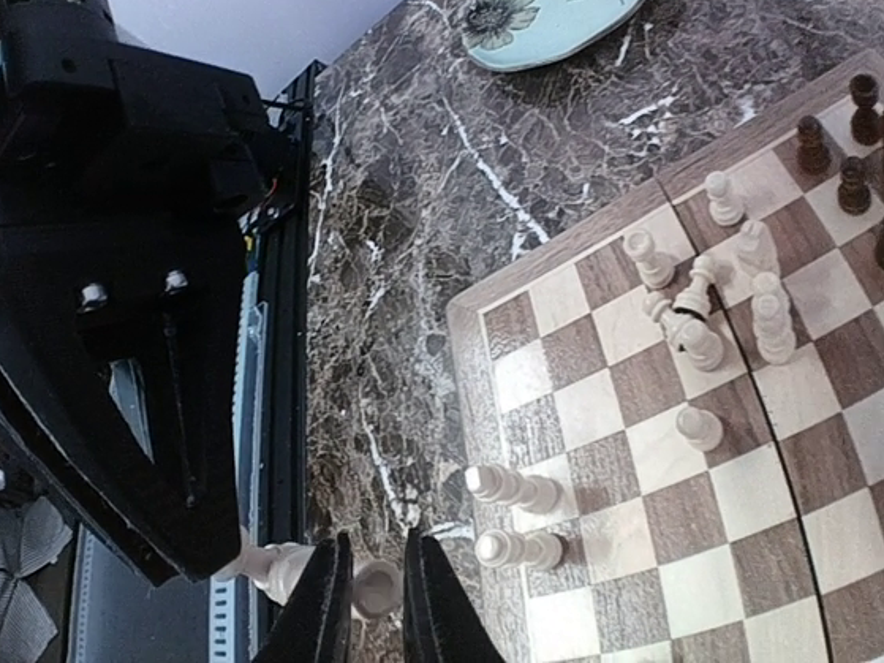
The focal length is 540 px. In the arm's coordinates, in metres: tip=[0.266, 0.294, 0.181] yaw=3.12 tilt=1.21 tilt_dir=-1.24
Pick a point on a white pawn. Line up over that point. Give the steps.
White pawn: pixel (655, 268)
Going straight down, the gripper lands at: (622, 572)
Gap right in the image ≈ 0.046 m
Gap up in the image ≈ 0.121 m
Image right, in the arm's axes = (cos(yaw), sin(yaw)) = (cos(3.12), sin(3.12)) = (-1.000, 0.022)
Image up, in the arm's axes = (-sin(yaw), cos(yaw)) = (-0.022, -1.000)
Move = gap right × image right + gap up × image up = 0.046 × (-1.000, 0.022) + 0.121 × (-0.022, -1.000) = (-0.049, -0.120) m
Goal = tip + move = (0.266, 0.294) + (-0.049, -0.120) = (0.217, 0.174) m
Distance to move = √((-0.049)² + (-0.120)²) = 0.130 m
Lined up already (within 0.02 m)? 0.130 ≥ 0.02, so no
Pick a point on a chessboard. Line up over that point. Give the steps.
Chessboard: pixel (747, 551)
Going straight down, the gripper lands at: (622, 572)
Gap right in the image ≈ 0.052 m
Gap up in the image ≈ -0.004 m
Image right, in the arm's axes = (cos(yaw), sin(yaw)) = (cos(3.12), sin(3.12)) = (-1.000, 0.022)
Image up, in the arm's axes = (-sin(yaw), cos(yaw)) = (-0.022, -1.000)
Move = gap right × image right + gap up × image up = 0.052 × (-1.000, 0.022) + (-0.004) × (-0.022, -1.000) = (-0.052, 0.005) m
Goal = tip + move = (0.266, 0.294) + (-0.052, 0.005) = (0.214, 0.299) m
Distance to move = √((-0.052)² + 0.005²) = 0.052 m
Lined up already (within 0.02 m)? 0.052 ≥ 0.02, so no
